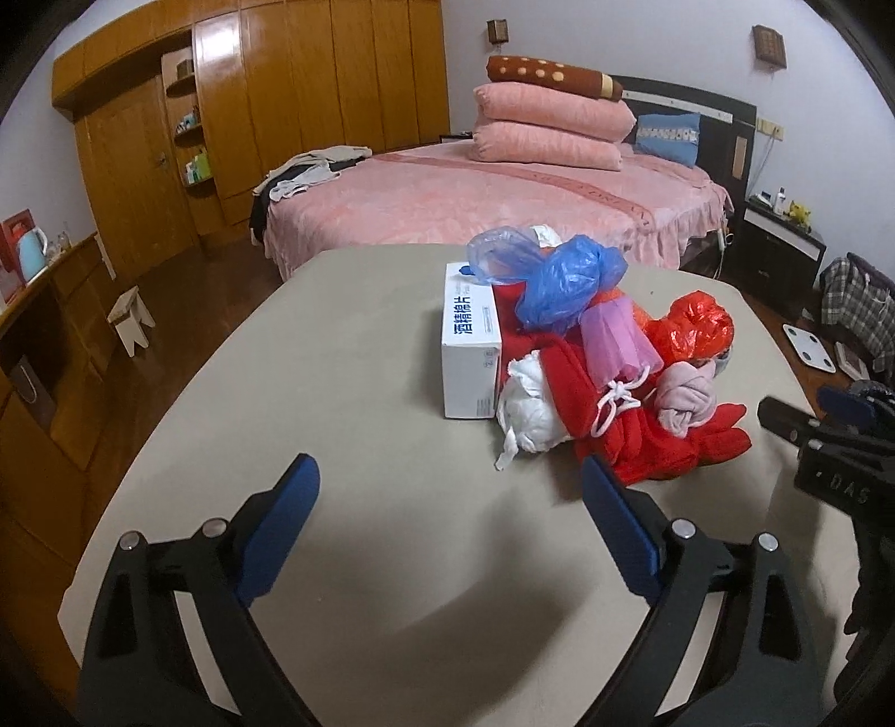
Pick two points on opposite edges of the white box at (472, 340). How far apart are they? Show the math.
Real span ≈ 3.1 cm
Opposite edges: (440, 340), (501, 340)
Apparent span = 501 - 440 = 61 px
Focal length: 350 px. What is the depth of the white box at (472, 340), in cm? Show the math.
Distance = focal length × real span / apparent span = 350 × 3.1 / 61 = 17.8 cm
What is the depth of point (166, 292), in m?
1.840
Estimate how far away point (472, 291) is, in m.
0.213
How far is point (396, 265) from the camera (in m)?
0.380
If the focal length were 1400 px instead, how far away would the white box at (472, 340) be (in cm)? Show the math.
Distance = focal length × real span / apparent span = 1400 × 3.1 / 61 = 71.1 cm
